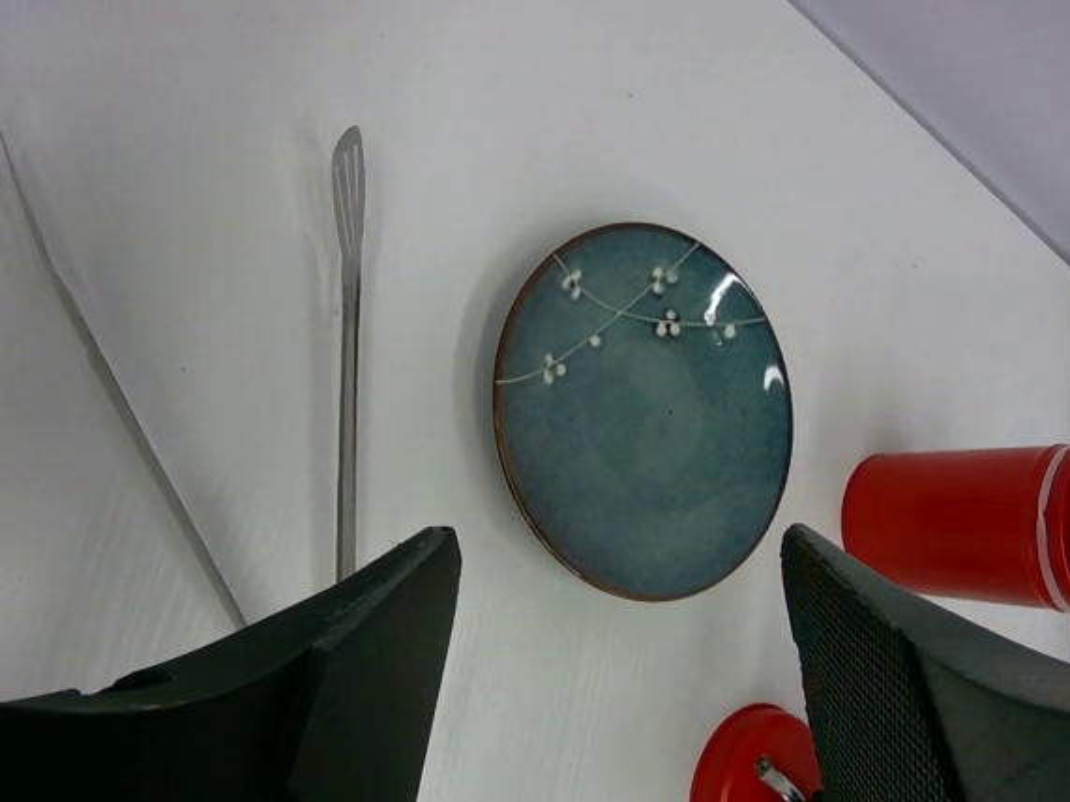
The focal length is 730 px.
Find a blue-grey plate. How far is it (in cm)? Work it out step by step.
Pixel: (643, 409)
Edges: (619, 226), (665, 597)
Span in the image = √((665 - 619)² + (597 - 226)²) = 374 px
Real span ≈ 20.8 cm
Distance from the camera = focal length · real span / span in the image = 730 · 20.8 / 374 = 40.6 cm
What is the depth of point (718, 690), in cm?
45.9
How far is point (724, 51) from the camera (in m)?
0.493
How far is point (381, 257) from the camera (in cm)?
34.9
